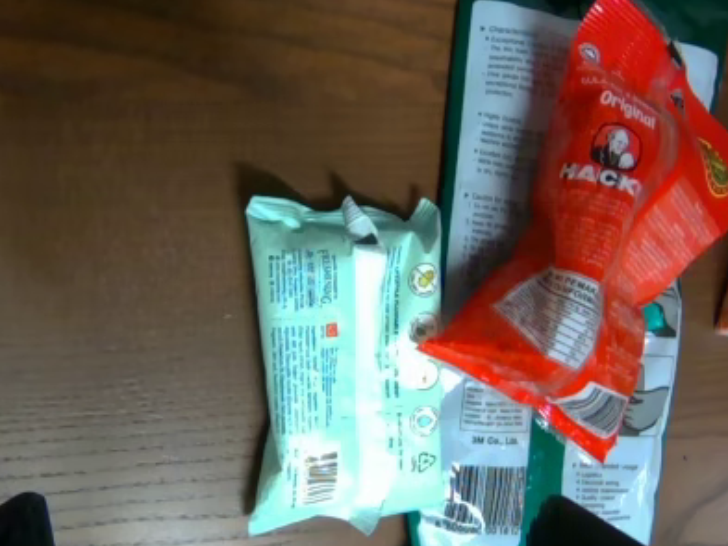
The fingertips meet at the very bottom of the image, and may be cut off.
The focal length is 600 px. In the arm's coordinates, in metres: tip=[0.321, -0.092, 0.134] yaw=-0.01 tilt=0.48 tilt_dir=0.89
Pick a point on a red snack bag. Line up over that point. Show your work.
Red snack bag: at (645, 184)
Going straight down, the gripper lands at: (167, 371)
Offset right in the image ≈ 0.159 m
Offset up in the image ≈ 0.073 m
Image right, in the arm's axes = (cos(yaw), sin(yaw)) = (cos(-0.01), sin(-0.01)) = (1.000, -0.010)
Image up, in the arm's axes = (-sin(yaw), cos(yaw)) = (0.010, 1.000)
Move = offset right × image right + offset up × image up = 0.159 × (1.000, -0.010) + 0.073 × (0.010, 1.000) = (0.160, 0.071) m
Goal = tip + move = (0.321, -0.092) + (0.160, 0.071) = (0.481, -0.021) m
Distance to move = √(0.160² + 0.071²) = 0.175 m
Lined up before moving (within 0.02 m)? 0.175 ≥ 0.02, so no
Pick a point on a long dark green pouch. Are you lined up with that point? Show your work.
Long dark green pouch: at (510, 461)
Going straight down, the gripper lands at: (167, 371)
Offset right in the image ≈ 0.146 m
Offset up in the image ≈ -0.044 m
Image right, in the arm's axes = (cos(yaw), sin(yaw)) = (cos(-0.01), sin(-0.01)) = (1.000, -0.010)
Image up, in the arm's axes = (-sin(yaw), cos(yaw)) = (0.010, 1.000)
Move = offset right × image right + offset up × image up = 0.146 × (1.000, -0.010) + (-0.044) × (0.010, 1.000) = (0.146, -0.045) m
Goal = tip + move = (0.321, -0.092) + (0.146, -0.045) = (0.467, -0.137) m
Distance to move = √(0.146² + (-0.045)²) = 0.153 m
Lined up (within 0.02 m)? 0.153 ≥ 0.02, so no
